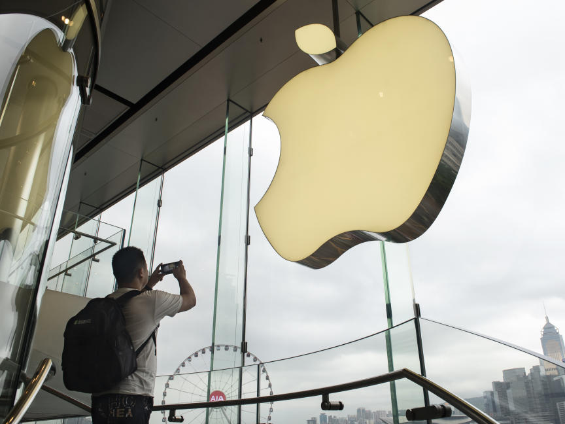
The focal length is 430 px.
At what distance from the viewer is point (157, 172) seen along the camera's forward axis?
20.0 ft

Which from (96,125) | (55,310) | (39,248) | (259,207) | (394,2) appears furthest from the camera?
(96,125)

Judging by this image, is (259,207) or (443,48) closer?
(443,48)

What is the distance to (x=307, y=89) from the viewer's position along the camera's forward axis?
2195 millimetres

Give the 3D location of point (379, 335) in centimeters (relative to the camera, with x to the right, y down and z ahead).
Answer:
(46, 59, 202)

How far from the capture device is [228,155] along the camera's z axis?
469cm

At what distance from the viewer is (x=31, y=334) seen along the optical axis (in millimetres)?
1423

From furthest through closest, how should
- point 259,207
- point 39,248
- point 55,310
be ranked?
point 55,310, point 259,207, point 39,248

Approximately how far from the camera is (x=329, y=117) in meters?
2.04

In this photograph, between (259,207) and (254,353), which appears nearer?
(259,207)

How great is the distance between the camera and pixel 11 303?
125cm

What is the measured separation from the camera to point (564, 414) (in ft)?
3.71

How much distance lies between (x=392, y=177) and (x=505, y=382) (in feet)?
2.61

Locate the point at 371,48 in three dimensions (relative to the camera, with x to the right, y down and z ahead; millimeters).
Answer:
(408, -750, 1955)

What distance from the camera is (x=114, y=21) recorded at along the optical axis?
146 inches

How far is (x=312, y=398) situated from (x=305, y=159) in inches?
48.7

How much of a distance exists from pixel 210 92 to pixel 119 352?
3357 mm

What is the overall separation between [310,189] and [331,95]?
48 cm

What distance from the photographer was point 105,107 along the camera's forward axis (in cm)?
482

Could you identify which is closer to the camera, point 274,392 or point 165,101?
point 274,392

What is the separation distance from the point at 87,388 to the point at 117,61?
338 centimetres

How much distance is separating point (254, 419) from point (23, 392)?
1788mm

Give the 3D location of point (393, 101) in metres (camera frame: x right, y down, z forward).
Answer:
(0.46, -0.46, 1.76)
